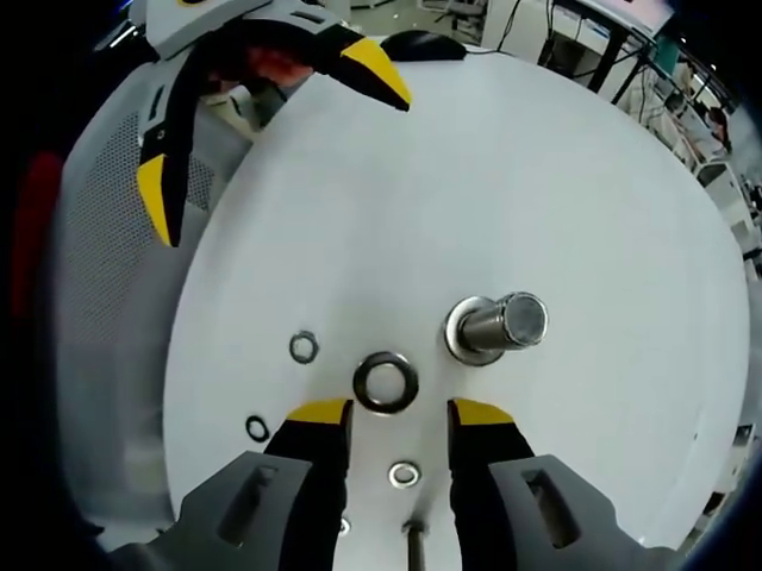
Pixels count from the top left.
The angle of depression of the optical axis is 75°.
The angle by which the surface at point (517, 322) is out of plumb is 85°.
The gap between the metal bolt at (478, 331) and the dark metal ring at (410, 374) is 0.8 inches.
